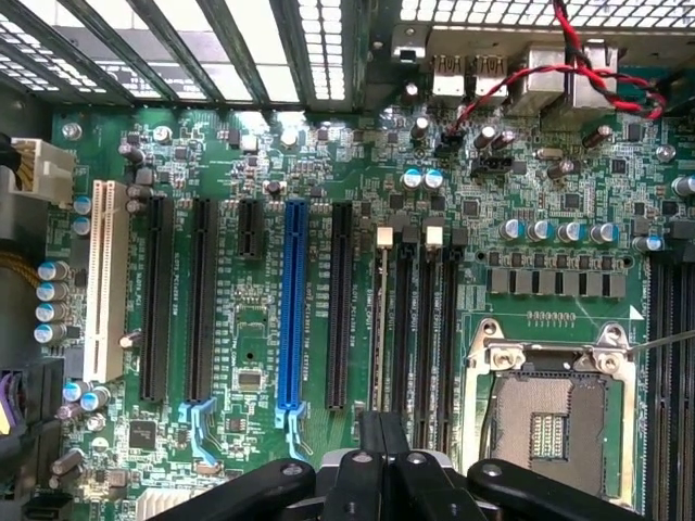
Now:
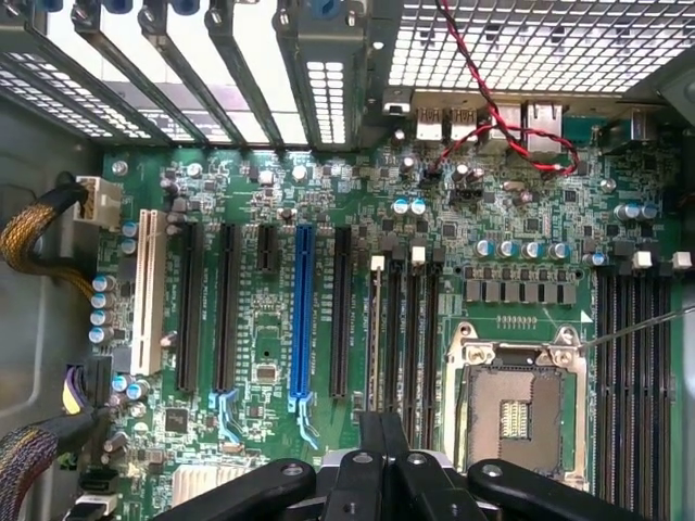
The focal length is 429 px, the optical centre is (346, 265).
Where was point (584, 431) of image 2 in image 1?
[632, 450]
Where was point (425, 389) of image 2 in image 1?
[440, 398]
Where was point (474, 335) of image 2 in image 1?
[499, 335]
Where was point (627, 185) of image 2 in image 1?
[688, 152]
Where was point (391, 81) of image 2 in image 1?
[403, 14]
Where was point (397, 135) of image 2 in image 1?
[409, 90]
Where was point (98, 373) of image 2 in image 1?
[44, 380]
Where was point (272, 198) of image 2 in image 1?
[256, 168]
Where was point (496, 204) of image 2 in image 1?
[528, 176]
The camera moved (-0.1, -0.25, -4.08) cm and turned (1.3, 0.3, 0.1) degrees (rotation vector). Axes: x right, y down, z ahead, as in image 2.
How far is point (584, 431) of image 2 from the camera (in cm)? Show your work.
Same point in image 1: (632, 450)
Lens distortion: small
Without the rotation = (632, 450) rotated by (-1.3, -0.3, -0.1) degrees = (632, 460)
Shift in x = 632 - 584 = 48 px
Pixels from centre = 632 - 346 = 286 px
Depth = (focal length × move right - pixels from centre × move ahead) / shift = (429 × (-0.1) - 286 × (-4.08)) / 48 = (-42.9 - (-1166.88)) / 48 = 1123.98 / 48 = 23.4 cm
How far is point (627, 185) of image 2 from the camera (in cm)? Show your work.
Same point in image 1: (688, 152)
Lens distortion: small
Without the rotation = (688, 152) rotated by (-1.3, -0.3, -0.1) degrees = (682, 162)
Shift in x = 682 - 627 = 55 px
Pixels from centre = 682 - 346 = 336 px
Depth = (focal length × move right - pixels from centre × move ahead) / shift = (429 × (-0.1) - 336 × (-4.08)) / 55 = (-42.9 - (-1370.88)) / 55 = 1327.98 / 55 = 24.1 cm
